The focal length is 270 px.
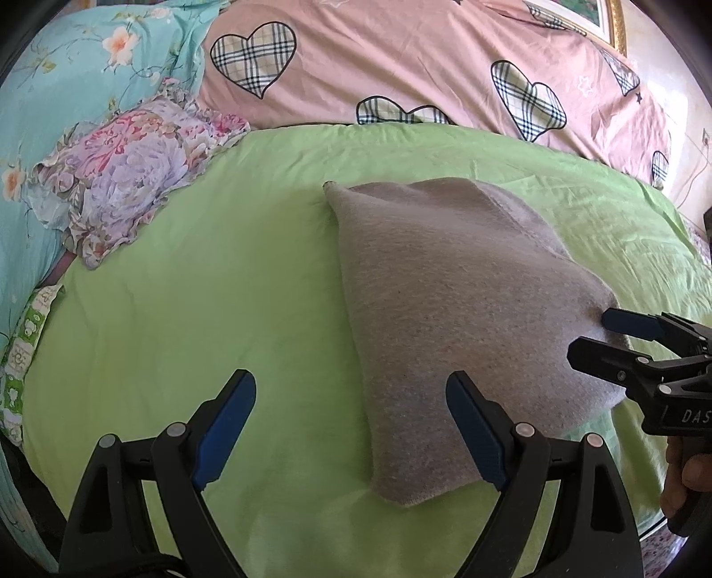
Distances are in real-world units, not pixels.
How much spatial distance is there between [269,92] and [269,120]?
0.068 meters

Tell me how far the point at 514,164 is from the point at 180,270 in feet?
1.856

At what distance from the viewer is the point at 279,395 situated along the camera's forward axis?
0.568 feet

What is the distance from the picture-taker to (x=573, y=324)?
0.153 meters

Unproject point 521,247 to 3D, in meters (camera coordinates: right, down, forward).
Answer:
(0.143, -0.044, 0.199)

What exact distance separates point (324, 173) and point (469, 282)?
0.293 metres

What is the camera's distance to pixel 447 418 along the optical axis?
0.415ft

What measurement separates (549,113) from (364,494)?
0.707 metres

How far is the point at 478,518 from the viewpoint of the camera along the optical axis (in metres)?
0.112

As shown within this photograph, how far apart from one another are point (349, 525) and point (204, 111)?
737mm

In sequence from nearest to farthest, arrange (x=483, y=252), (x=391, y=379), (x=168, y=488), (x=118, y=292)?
(x=168, y=488), (x=391, y=379), (x=483, y=252), (x=118, y=292)

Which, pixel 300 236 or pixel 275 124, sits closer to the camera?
pixel 300 236

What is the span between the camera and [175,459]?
2.17 inches

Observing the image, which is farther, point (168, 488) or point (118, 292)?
point (118, 292)

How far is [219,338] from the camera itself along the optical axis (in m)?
0.205

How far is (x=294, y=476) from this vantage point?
0.446 feet

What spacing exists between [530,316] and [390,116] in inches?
19.68

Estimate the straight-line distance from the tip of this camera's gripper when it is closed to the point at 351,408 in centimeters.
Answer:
4.8

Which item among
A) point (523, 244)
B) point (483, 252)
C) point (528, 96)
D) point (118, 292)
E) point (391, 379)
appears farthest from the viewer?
point (528, 96)

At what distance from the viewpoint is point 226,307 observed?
22.7 cm

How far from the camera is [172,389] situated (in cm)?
17.3

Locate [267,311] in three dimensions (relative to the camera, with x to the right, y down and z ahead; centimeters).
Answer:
(-6.9, 1.0, 22.2)

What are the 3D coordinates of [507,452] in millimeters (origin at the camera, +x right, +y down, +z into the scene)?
(45, 44, 62)

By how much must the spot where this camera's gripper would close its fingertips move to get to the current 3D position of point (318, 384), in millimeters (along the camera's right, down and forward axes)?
(-22, 22, 47)

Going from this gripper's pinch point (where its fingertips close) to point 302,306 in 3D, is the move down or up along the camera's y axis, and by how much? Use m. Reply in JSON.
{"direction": "up", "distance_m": 0.029}

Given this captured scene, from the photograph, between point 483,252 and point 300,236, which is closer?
point 483,252

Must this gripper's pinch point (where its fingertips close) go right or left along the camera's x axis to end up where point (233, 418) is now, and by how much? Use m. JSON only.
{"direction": "left", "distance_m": 0.043}
